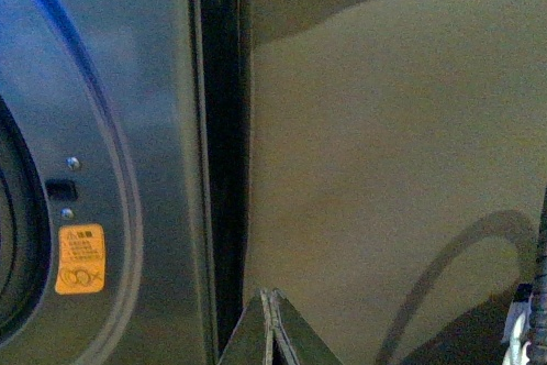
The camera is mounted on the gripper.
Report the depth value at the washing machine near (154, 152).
about 25.2 cm
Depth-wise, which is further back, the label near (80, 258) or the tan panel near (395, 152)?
the label
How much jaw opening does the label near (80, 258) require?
about 3.5 cm
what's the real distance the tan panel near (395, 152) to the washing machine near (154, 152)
about 14.4 cm
